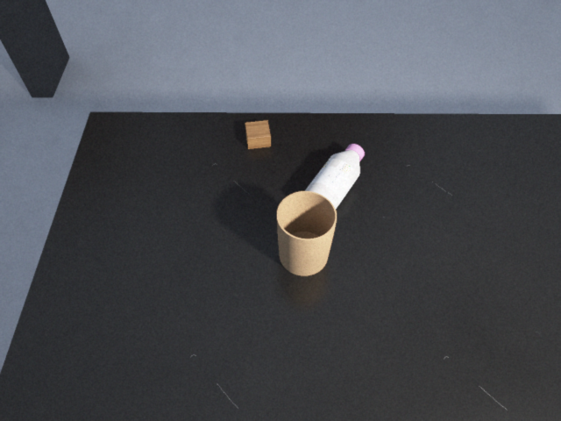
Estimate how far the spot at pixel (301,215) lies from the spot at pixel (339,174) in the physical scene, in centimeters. 9.4
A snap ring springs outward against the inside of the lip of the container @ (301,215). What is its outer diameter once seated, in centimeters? 7.4
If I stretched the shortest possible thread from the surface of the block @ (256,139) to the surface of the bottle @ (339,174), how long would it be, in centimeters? 11.1
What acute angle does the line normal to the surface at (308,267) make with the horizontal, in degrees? 2
